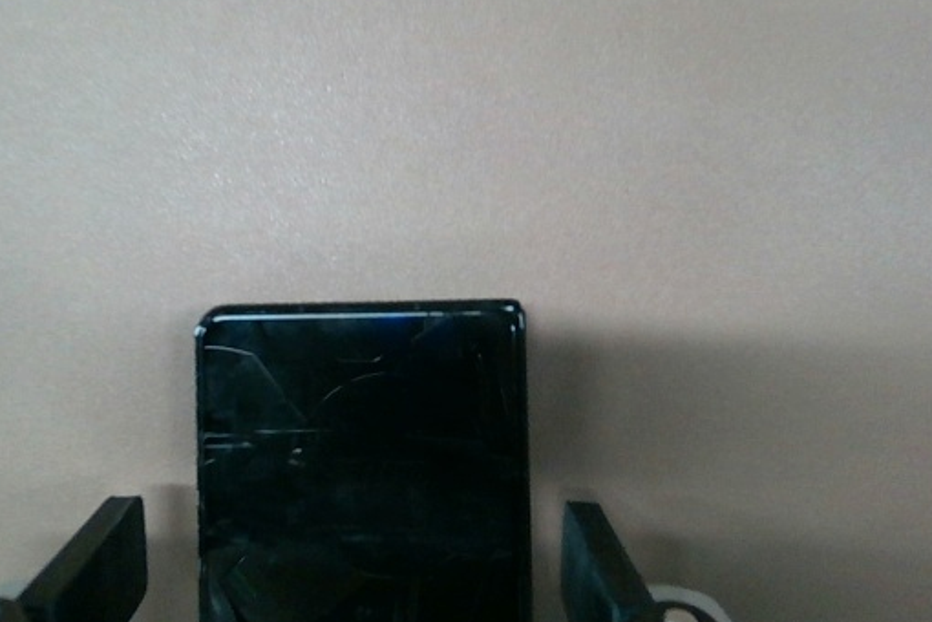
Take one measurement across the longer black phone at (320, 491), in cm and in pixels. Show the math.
Actual span ≈ 6.4 cm
Edges: (200, 494), (527, 488)
Span in pixels = √((527 − 200)² + (494 − 488)²) = 327 px
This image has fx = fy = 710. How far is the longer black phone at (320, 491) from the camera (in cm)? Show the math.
Distance from the camera = focal length × actual span / span in pixels = 710 × 6.4 / 327 = 13.9 cm
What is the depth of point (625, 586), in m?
0.12
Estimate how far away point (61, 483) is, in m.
0.16
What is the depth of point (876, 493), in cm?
15.6
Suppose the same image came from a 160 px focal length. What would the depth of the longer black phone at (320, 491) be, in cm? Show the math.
Distance from the camera = focal length × actual span / span in pixels = 160 × 6.4 / 327 = 3.1 cm
